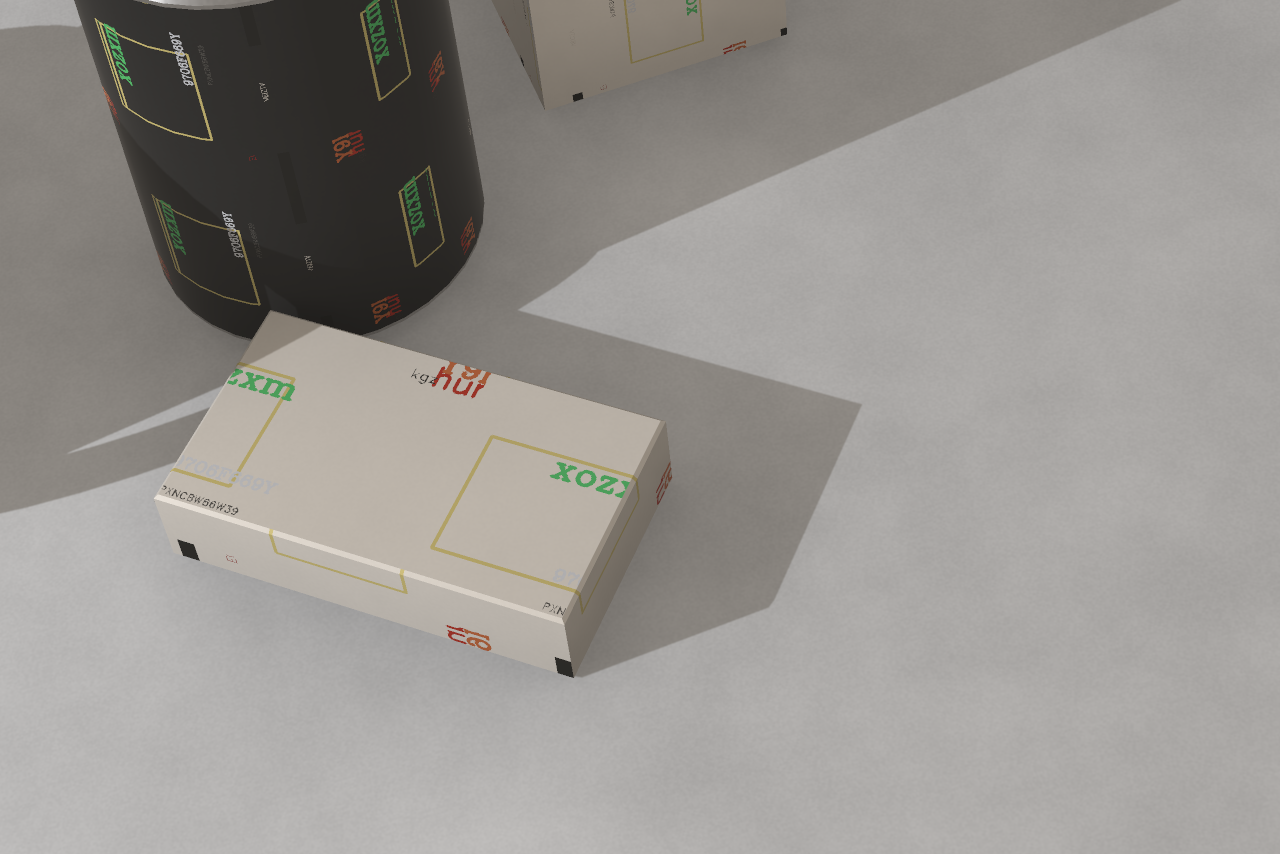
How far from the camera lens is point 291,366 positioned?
0.570 meters

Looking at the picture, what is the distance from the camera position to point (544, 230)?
616 mm

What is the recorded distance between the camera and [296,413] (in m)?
0.563

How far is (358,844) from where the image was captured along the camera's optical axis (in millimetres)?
525

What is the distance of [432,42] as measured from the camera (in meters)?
0.556

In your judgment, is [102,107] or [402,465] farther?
[102,107]

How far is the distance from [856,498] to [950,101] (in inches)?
4.49

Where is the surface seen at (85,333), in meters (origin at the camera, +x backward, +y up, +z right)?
(-0.608, 0.021, -0.123)

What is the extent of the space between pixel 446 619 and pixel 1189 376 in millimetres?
165

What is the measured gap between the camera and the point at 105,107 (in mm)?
650

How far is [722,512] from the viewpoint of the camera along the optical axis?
0.565m

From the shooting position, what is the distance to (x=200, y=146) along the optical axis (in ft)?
1.796

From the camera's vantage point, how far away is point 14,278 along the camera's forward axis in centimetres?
61.9

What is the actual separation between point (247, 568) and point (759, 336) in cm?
12.1

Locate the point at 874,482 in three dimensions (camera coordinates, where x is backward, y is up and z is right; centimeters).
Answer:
(-56.7, -1.1, 4.8)

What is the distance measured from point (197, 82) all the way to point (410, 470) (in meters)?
0.088

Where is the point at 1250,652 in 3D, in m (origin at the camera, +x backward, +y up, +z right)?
(-0.535, -0.044, 0.119)

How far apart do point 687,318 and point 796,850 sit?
132 millimetres

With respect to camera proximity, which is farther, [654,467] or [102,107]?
[102,107]

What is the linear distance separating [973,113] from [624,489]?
0.142m
